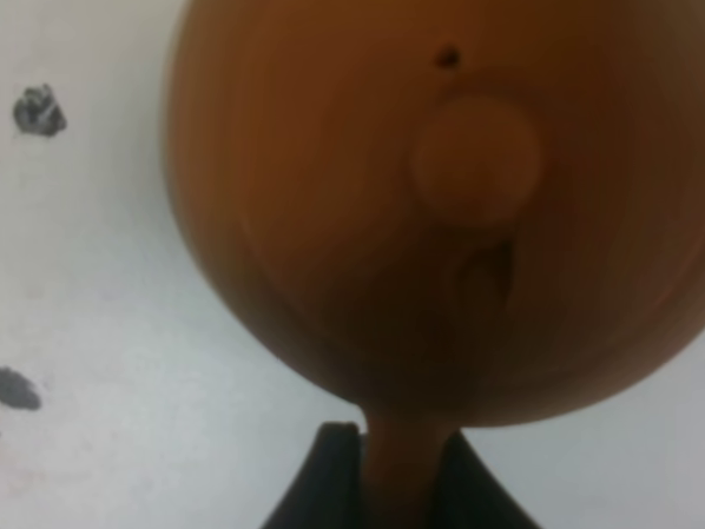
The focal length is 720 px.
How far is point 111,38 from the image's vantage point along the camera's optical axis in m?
0.144

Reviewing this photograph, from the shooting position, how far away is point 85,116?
5.81 inches

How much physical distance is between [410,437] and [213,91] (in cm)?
7.9

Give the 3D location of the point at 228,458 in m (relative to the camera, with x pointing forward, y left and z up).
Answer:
(0.166, 0.029, -0.045)

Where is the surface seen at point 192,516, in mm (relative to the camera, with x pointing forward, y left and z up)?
(169, 37, -59)

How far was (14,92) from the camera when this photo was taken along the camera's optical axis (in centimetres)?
14.6

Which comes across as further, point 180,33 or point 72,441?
point 72,441

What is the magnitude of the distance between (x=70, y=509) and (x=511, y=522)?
4.81 inches

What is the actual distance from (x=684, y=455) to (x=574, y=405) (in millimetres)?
29

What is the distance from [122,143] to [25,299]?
0.041 meters

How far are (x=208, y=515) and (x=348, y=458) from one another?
8.3cm

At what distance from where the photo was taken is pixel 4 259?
15.4cm

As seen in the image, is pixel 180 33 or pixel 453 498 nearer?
pixel 453 498

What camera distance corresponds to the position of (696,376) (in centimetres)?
16.3

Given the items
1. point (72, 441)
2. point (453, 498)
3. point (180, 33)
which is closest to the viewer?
point (453, 498)

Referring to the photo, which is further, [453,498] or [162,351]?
[162,351]

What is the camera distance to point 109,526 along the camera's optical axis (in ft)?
0.557

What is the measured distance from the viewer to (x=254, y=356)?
0.160m

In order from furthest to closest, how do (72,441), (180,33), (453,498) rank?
(72,441)
(180,33)
(453,498)

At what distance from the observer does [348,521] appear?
9.2 cm

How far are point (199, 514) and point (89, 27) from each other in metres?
0.110

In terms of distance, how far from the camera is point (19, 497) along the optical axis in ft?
0.550

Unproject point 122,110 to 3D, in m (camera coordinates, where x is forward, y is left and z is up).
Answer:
(0.147, 0.047, 0.031)
